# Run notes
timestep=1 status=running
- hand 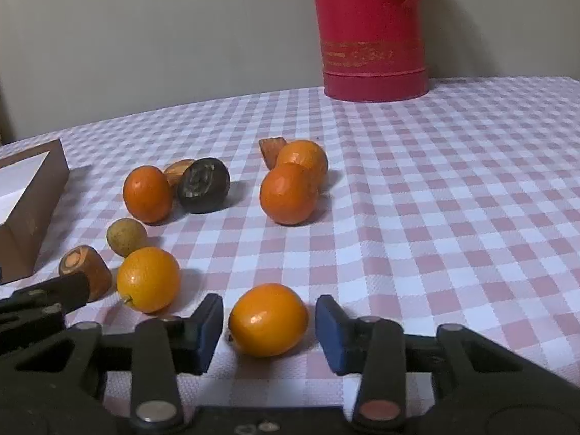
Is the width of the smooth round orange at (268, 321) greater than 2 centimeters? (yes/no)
Yes
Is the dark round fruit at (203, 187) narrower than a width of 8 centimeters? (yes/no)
Yes
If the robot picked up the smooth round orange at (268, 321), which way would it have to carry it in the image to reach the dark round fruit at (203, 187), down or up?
up
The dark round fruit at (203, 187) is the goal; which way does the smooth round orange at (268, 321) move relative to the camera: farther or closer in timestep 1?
farther
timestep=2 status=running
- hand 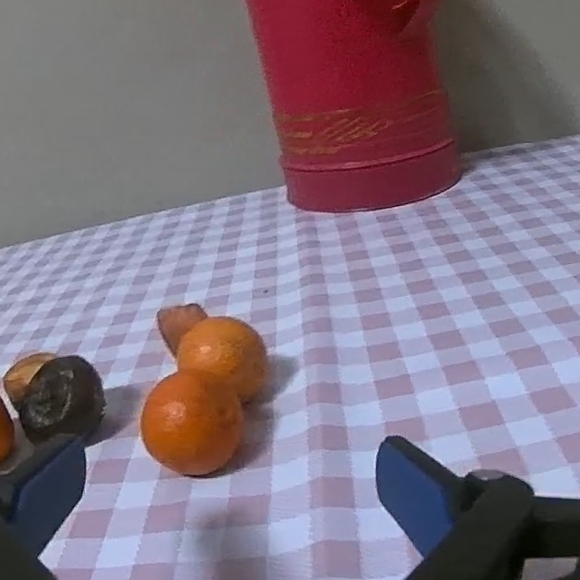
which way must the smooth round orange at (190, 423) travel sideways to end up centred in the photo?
right
